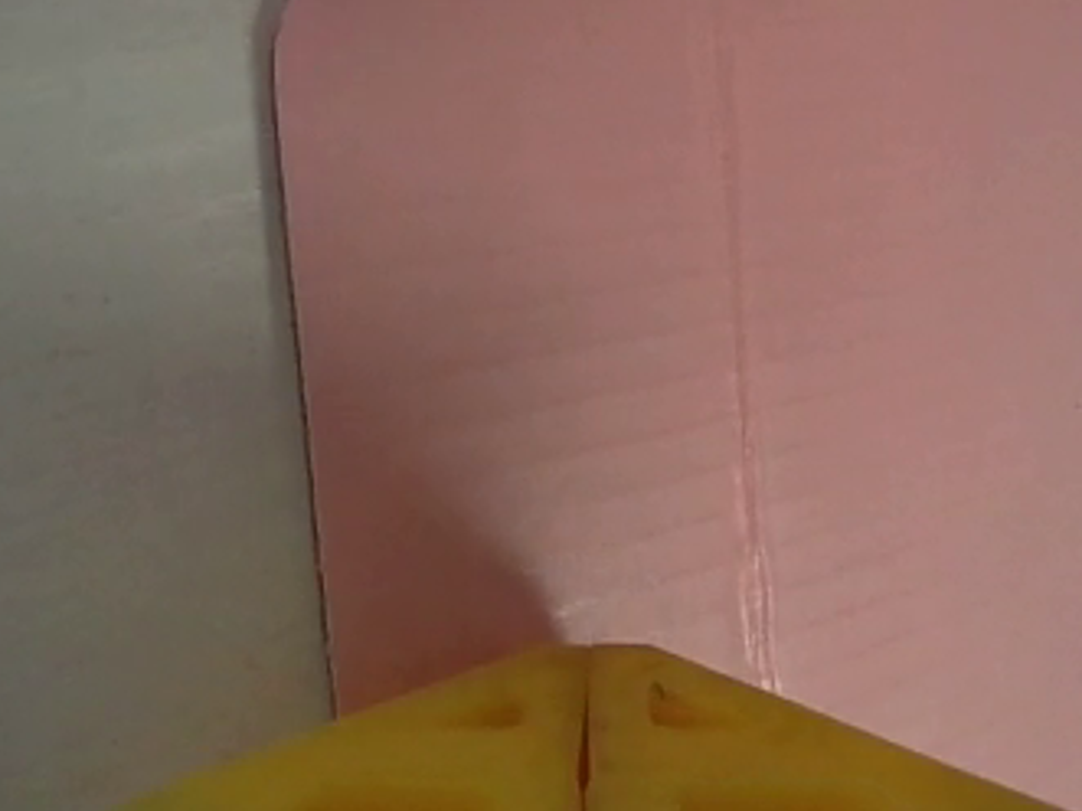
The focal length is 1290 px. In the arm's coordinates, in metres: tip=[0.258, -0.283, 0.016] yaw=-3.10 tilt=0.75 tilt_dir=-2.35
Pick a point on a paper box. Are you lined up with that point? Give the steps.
Paper box: pixel (956, 243)
Spot straight below the gripper: (577, 697)
Error right in the image ≈ 0.037 m
Error up in the image ≈ 0.033 m
Image right, in the arm's axes = (cos(yaw), sin(yaw)) = (cos(-3.10), sin(-3.10)) = (-0.999, -0.042)
Image up, in the arm's axes = (-sin(yaw), cos(yaw)) = (0.042, -0.999)
Move = error right × image right + error up × image up = 0.037 × (-0.999, -0.042) + 0.033 × (0.042, -0.999) = (-0.036, -0.035) m
Goal = tip + move = (0.258, -0.283) + (-0.036, -0.035) = (0.222, -0.318) m
Distance to move = √((-0.036)² + (-0.035)²) = 0.050 m
Lined up (within 0.02 m)? 0.050 ≥ 0.02, so no
